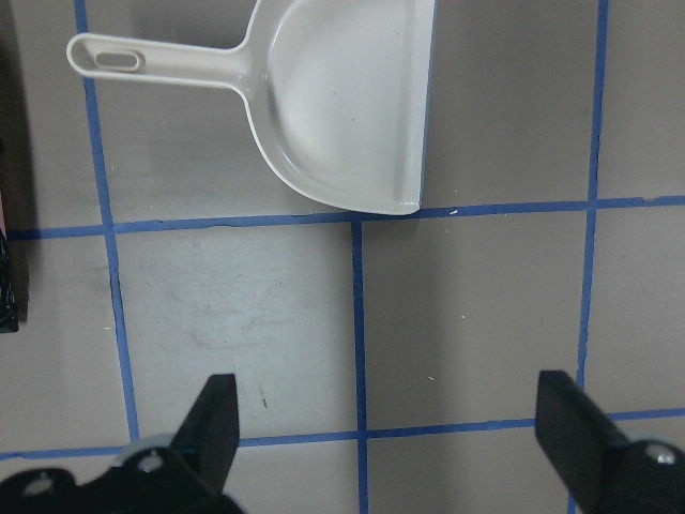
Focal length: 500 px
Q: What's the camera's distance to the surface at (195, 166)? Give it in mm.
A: 471 mm
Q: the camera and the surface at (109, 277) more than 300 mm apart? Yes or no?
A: Yes
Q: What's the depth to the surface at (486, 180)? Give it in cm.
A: 49.2 cm
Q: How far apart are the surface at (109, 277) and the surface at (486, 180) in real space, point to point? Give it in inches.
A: 15.0 in
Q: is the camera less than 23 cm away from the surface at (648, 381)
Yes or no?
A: No
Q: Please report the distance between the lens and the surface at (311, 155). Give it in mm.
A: 472 mm
